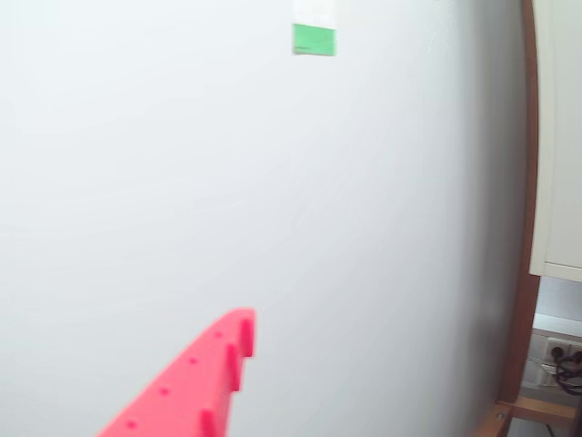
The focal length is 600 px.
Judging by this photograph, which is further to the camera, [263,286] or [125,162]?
[263,286]

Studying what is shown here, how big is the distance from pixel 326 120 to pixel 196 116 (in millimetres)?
129

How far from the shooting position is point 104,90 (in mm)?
264

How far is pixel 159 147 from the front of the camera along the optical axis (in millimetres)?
297

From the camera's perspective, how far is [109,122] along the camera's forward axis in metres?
0.270

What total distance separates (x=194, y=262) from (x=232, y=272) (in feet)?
0.118

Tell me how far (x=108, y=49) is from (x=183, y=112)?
2.16 inches

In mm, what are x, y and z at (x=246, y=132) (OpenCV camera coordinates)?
(-38, -49, 350)

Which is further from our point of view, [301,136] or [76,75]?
[301,136]

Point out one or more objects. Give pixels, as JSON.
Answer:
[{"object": "green sticker", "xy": [313, 40]}, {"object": "white cabinet", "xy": [557, 137]}]

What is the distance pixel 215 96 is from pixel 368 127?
17.9 cm

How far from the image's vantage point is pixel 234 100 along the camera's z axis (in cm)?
33.6

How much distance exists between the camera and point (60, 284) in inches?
10.39

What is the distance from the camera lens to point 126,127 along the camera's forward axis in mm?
278

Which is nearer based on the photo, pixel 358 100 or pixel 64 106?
pixel 64 106

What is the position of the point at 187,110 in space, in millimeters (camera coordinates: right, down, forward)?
(-64, -55, 308)

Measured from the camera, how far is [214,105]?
0.323 m

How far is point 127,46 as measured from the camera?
10.62 inches
